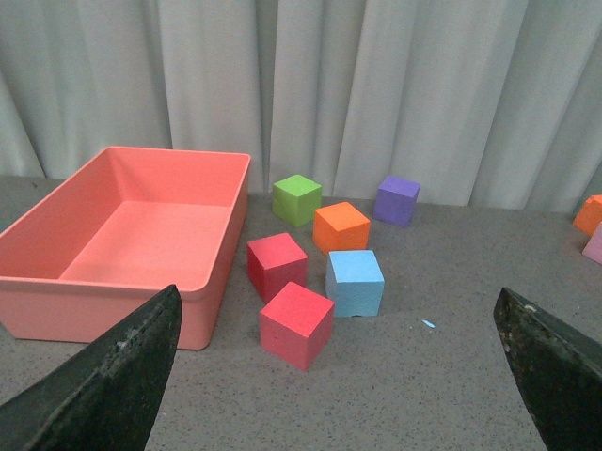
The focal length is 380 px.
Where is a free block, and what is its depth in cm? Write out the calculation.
Location: (295, 321)
Opposite edges: (277, 355), (313, 292)
Apparent span = √((313 − 277)² + (355 − 292)²) = 73 px
Real span ≈ 7.9 cm
Depth = focal length × real span / apparent span = 380 × 7.9 / 73 = 41.1 cm
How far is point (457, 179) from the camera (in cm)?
69.9
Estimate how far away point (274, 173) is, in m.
0.703
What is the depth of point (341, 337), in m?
0.448
